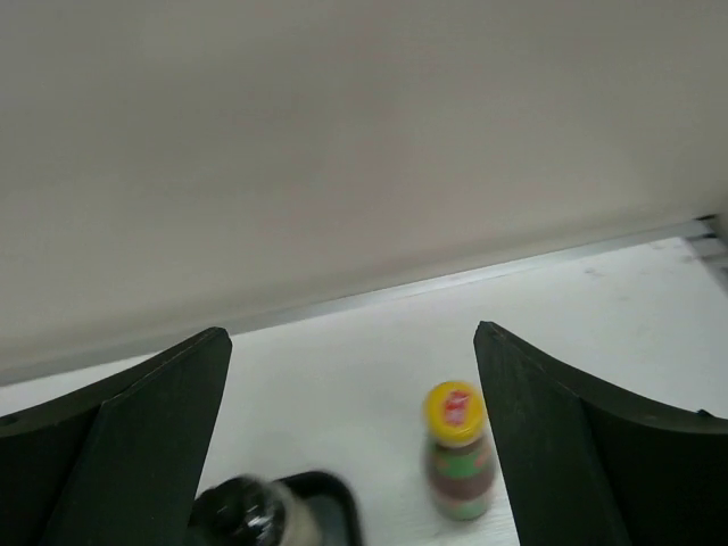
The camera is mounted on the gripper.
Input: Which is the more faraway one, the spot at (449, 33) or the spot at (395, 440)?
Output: spot at (395, 440)
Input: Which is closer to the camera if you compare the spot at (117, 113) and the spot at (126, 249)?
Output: spot at (117, 113)
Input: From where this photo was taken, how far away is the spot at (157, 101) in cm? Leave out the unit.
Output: 31.9
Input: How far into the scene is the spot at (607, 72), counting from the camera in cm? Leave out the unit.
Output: 34.1
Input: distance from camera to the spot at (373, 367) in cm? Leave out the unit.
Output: 47.0
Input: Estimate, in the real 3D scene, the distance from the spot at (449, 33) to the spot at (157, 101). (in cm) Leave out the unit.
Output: 21.2
